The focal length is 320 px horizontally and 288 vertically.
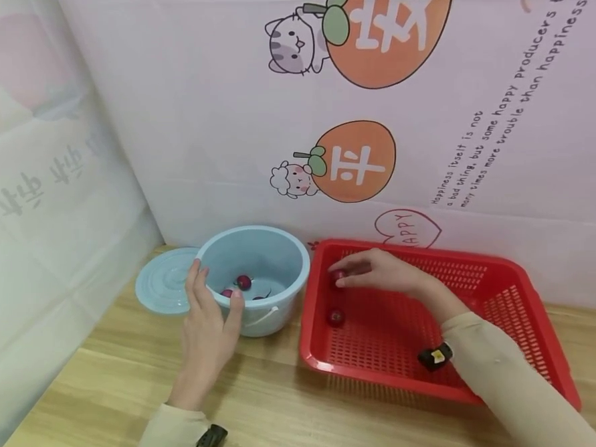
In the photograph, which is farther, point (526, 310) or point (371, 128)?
point (526, 310)

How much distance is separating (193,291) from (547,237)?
562mm

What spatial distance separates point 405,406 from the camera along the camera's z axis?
0.513m

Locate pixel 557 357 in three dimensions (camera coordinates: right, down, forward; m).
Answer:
(0.347, 0.202, 0.475)

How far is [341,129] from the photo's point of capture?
0.471m

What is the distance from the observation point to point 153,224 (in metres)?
0.723

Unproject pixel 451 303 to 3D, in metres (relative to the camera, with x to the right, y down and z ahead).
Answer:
(0.201, 0.118, 0.450)

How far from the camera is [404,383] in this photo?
0.432m

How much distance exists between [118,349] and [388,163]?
0.585 metres

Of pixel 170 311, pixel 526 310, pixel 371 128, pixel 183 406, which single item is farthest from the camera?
pixel 170 311

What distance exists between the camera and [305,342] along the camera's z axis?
0.473 metres

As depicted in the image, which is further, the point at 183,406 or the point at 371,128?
the point at 371,128

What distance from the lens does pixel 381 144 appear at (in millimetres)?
476

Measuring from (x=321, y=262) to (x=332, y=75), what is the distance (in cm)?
33.3

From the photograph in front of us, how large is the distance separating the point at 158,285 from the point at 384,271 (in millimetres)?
457

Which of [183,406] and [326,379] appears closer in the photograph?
[183,406]

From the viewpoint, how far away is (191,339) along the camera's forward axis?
1.446 ft

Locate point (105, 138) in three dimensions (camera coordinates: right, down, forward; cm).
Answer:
(-35.1, -17.2, 54.2)

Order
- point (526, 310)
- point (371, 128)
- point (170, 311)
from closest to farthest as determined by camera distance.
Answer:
point (371, 128) → point (526, 310) → point (170, 311)

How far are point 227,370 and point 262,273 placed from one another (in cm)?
21.7

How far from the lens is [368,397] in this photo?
518 millimetres

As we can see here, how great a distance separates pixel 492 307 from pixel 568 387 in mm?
172

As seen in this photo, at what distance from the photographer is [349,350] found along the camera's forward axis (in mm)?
565
